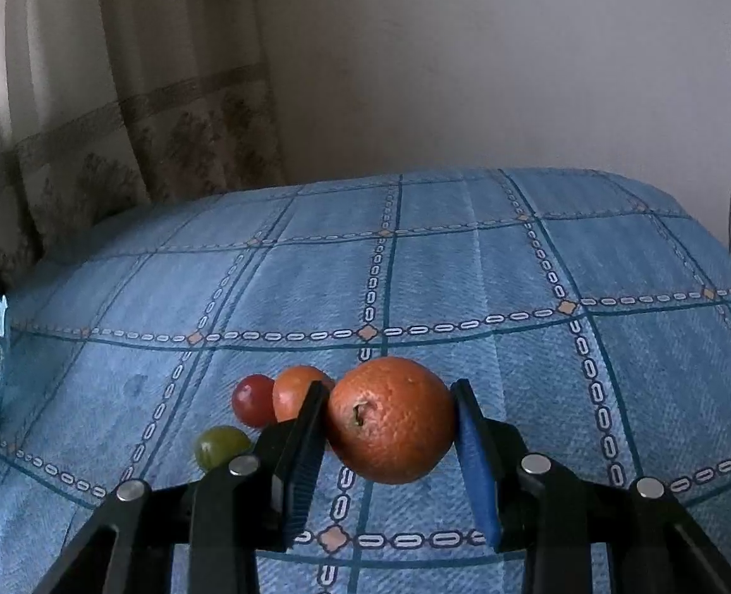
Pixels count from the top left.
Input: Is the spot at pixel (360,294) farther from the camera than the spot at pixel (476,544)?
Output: Yes
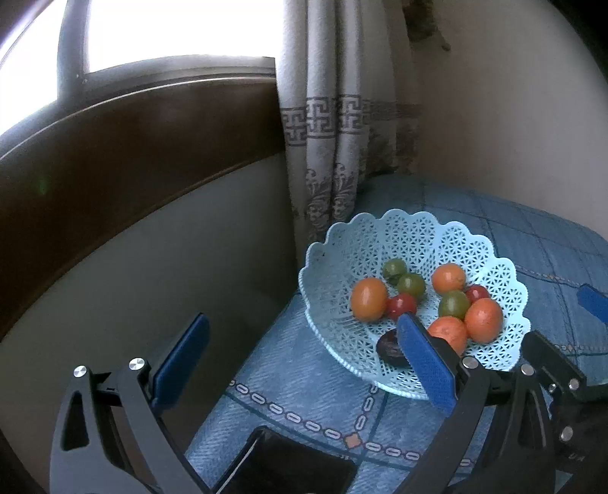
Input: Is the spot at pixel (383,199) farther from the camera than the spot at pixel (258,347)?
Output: Yes
